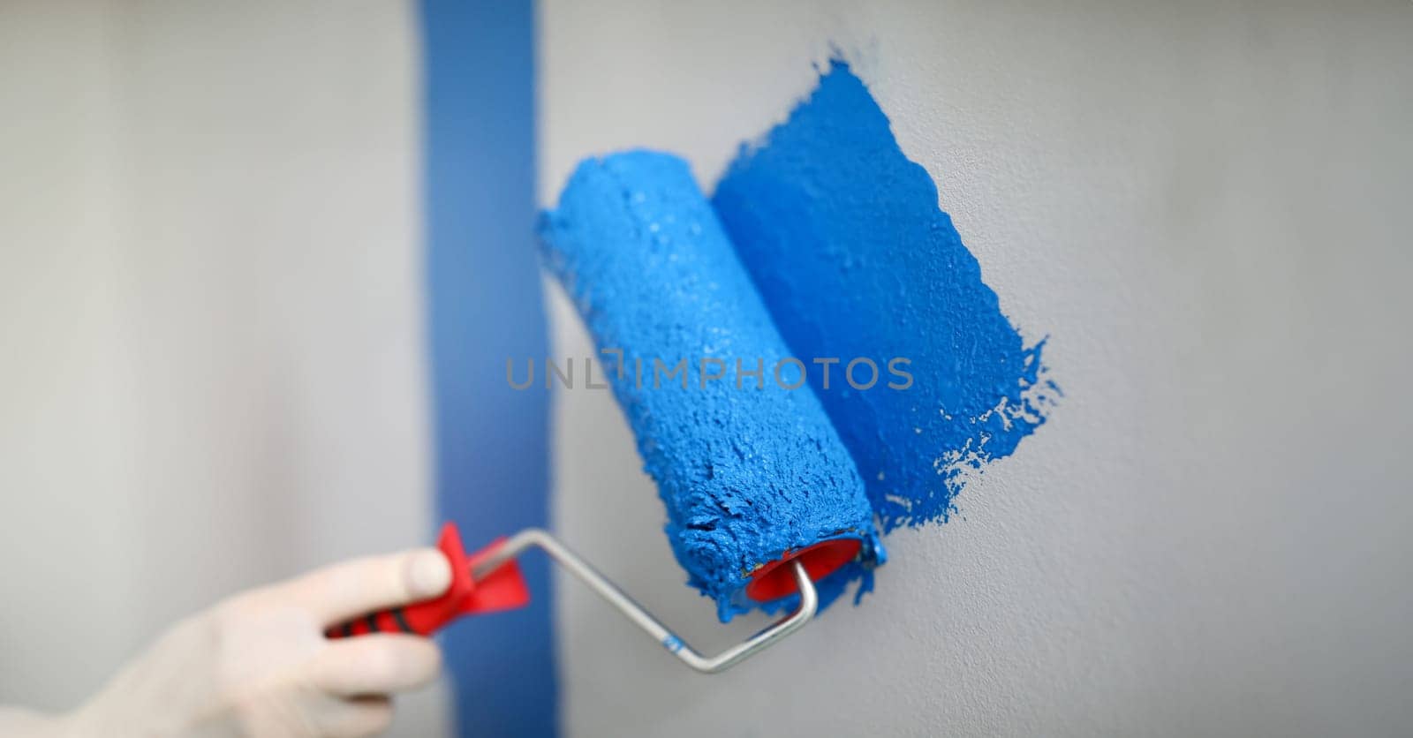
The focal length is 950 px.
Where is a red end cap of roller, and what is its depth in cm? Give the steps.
Position in the image: (812, 564)
Opposite edges: (746, 592), (862, 542)
Size in the image = sqrt((862 - 746)**2 + (592 - 542)**2) = 126 px
Actual size ~ 4.6 cm
Distance = focal length * actual size / size in the image = 950 * 4.6 / 126 = 34.7 cm
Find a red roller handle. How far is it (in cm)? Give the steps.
Position in the image: (454, 597)
Opposite edges: (329, 636), (519, 568)
Size in the image = sqrt((519 - 329)**2 + (636 - 568)**2) = 202 px
Actual size ~ 7.9 cm
Distance = focal length * actual size / size in the image = 950 * 7.9 / 202 = 37.2 cm
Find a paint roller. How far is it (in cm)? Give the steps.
Position in the image: (685, 417)
Opposite edges: (635, 154), (732, 663)
Size in the image = sqrt((732 - 635)**2 + (663 - 154)**2) = 518 px
Actual size ~ 18.1 cm
Distance = focal length * actual size / size in the image = 950 * 18.1 / 518 = 33.2 cm
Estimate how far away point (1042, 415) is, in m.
0.288
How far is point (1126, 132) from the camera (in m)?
0.273
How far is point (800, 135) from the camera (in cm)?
36.7
